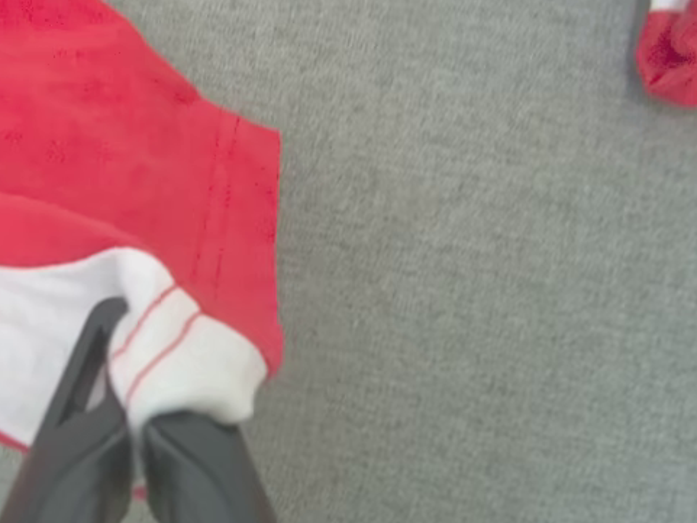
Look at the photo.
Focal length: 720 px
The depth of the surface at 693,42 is 21.0 cm.
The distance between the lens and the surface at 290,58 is 21.6 cm.
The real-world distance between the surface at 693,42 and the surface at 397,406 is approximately 12.1 cm.
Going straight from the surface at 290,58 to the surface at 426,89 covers 4.0 cm.
